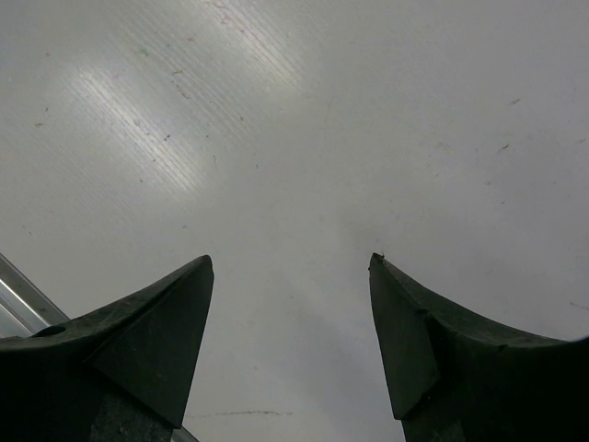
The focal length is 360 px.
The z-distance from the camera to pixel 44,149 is 30.0 centimeters.
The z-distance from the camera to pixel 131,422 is 8.1 centimeters.
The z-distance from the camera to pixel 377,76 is 28.2 centimeters.
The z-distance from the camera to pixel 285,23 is 27.9 centimeters.
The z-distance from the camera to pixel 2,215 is 30.9 centimeters.
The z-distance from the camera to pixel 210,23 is 28.1 centimeters.
